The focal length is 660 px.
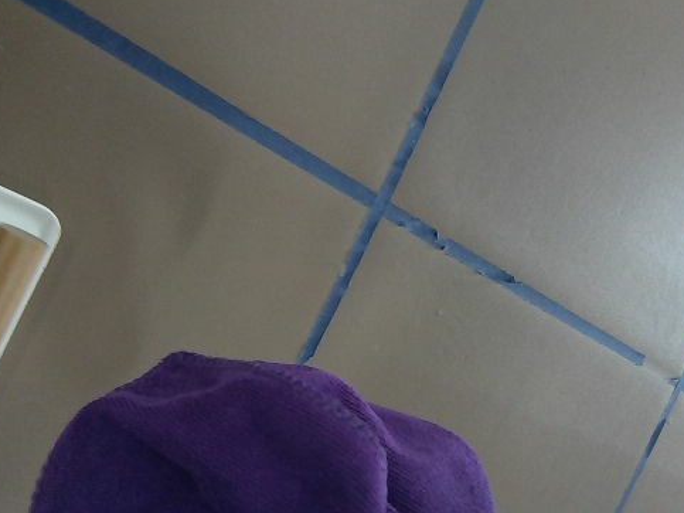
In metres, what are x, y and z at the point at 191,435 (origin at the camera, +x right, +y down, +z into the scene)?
(-0.038, 0.046, 0.167)

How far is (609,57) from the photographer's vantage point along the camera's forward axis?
1.524 ft

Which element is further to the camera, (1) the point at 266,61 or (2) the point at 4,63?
(1) the point at 266,61

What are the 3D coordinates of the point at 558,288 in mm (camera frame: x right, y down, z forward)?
(163, 24, 497)

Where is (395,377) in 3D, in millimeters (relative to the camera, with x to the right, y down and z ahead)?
(36, 80, 435)

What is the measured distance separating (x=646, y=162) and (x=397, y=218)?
0.236 metres

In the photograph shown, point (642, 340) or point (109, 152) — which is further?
point (642, 340)

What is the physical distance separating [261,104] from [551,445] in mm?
375

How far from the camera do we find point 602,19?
17.82 inches

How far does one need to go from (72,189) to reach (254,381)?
17.8cm

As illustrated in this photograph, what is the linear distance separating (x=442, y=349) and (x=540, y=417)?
0.133 meters

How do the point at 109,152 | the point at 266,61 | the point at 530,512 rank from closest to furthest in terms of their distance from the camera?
1. the point at 109,152
2. the point at 266,61
3. the point at 530,512

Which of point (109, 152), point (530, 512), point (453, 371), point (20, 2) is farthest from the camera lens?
point (530, 512)

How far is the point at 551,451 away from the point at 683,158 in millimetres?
263

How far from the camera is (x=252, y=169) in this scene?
0.348 m

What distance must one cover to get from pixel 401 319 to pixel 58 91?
0.785ft

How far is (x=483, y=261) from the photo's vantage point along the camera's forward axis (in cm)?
45.0

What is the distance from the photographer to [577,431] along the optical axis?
554 mm

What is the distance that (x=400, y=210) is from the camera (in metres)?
0.403

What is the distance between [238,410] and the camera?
0.169 metres

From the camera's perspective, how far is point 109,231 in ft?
1.043

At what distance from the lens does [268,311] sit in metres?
0.373

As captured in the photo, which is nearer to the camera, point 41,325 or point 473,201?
point 41,325
